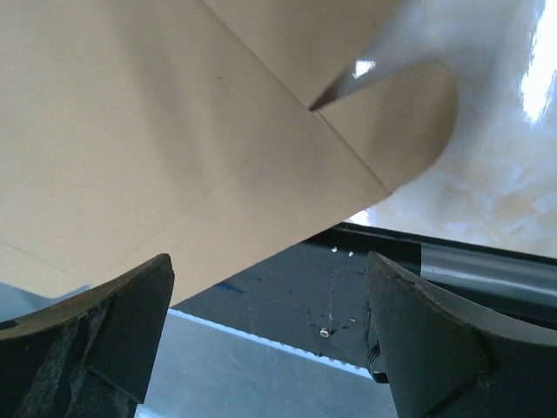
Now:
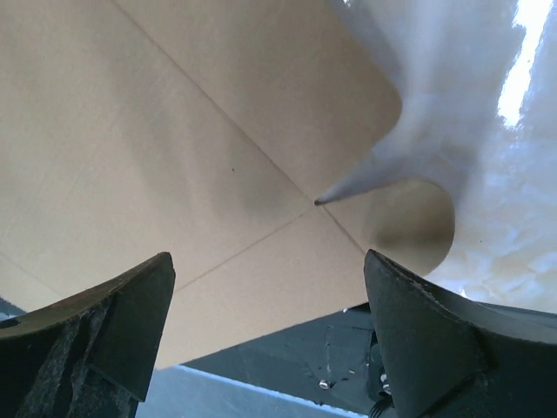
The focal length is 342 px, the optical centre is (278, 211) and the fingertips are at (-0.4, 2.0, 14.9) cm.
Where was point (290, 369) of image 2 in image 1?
[293, 318]
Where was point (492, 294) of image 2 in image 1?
[493, 237]
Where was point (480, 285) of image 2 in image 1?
[483, 227]
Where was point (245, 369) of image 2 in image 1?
[250, 318]
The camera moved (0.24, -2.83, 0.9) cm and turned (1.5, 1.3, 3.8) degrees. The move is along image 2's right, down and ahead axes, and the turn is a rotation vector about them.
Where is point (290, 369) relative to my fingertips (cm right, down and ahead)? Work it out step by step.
Same point in image 1: (293, 318)
Lens distortion: small
Corrected for the turn = (293, 318) rotated by (-1.5, -1.3, -3.8) degrees = (293, 327)
Parallax in y = 327 - 369 = -42 px
Pixels from centre = 327 - 211 = 116 px
Depth = (focal length * move down - pixels from centre * move ahead) / parallax = (342 * (-2.83) - 116 * 0.9) / (-42) = (-967.86 - 104.4) / (-42) = -1072.26 / (-42) = 25.5 cm
Right of the camera = (x - centre x) * depth / focal length = (290 - 278) * 25.5 / 342 = 0.9 cm
Down from the camera = (y - centre y) * depth / focal length = (369 - 211) * 25.5 / 342 = 11.8 cm
Offset = (right, down, depth) - fingertips = (0.9, 11.8, 25.5) - (-0.4, 2.0, 14.9) = (1.3, 9.8, 10.6) cm
Is that point where the fingertips would close? no
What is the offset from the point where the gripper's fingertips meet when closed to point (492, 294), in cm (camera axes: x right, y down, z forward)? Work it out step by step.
Same point in image 1: (493, 237)
Lens distortion: small
Corrected for the turn = (493, 237) rotated by (-1.5, -1.3, -3.8) degrees = (484, 232)
Parallax in y = 232 - 294 = -62 px
Pixels from centre = 232 - 211 = 21 px
Depth = (focal length * move down - pixels from centre * move ahead) / parallax = (342 * (-2.83) - 21 * 0.9) / (-62) = (-967.86 - 18.9) / (-62) = -986.76 / (-62) = 15.9 cm
Right of the camera ~ 10.1 cm
Down from the camera ~ 3.9 cm
Offset = (right, down, depth) - fingertips = (10.1, 3.9, 15.9) - (-0.4, 2.0, 14.9) = (10.5, 1.9, 1.0) cm
Is that point where the fingertips would close? no
